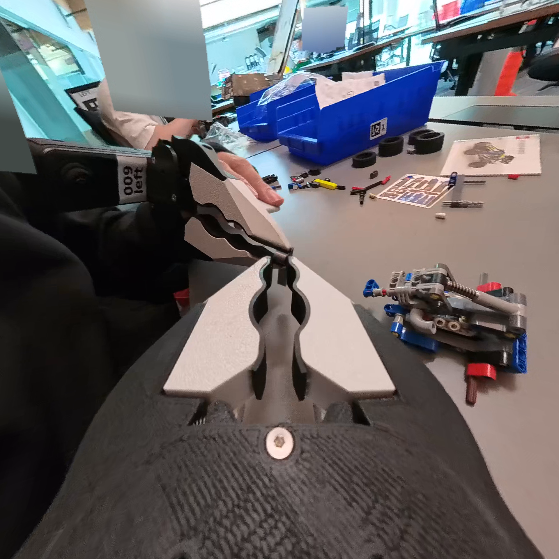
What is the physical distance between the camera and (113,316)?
0.790 ft

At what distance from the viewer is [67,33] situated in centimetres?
400.2

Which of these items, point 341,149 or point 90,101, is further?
point 90,101

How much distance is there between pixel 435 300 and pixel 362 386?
0.363 ft

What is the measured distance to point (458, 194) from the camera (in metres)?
0.28

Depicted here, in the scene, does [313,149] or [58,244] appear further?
[313,149]

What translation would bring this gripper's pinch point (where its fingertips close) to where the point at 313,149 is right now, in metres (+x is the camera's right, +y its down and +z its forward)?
(0.069, -0.248, 0.320)

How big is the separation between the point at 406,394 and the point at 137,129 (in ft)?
3.82

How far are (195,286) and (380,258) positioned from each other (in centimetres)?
22.6

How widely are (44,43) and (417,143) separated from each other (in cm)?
612.0

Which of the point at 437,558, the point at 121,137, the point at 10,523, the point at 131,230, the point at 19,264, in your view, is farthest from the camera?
the point at 121,137

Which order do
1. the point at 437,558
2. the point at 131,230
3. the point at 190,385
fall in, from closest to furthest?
the point at 437,558 < the point at 190,385 < the point at 131,230

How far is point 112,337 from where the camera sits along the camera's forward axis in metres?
0.22

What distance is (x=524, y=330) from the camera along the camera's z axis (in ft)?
0.43

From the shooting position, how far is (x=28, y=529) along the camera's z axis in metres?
0.12

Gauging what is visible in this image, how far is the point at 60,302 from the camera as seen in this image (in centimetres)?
19.4

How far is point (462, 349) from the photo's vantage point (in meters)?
0.16

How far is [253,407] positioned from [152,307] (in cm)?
18.0

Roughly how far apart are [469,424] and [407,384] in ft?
0.38

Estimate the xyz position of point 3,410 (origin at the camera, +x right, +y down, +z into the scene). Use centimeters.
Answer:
(-15.9, 7.5, 13.5)

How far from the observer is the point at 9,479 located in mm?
127

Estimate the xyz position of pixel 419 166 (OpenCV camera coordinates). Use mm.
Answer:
(228, -184, 383)

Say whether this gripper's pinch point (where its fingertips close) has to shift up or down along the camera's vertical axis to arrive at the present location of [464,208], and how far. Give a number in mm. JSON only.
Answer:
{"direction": "up", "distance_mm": 69}

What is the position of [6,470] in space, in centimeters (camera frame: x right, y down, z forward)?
(-14.8, 10.4, 12.8)

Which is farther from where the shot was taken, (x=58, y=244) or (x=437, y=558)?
(x=58, y=244)

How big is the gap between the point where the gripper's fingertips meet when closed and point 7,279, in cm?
19.9

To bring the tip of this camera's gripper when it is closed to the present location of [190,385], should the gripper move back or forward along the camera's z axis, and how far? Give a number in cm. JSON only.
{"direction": "back", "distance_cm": 8.8}
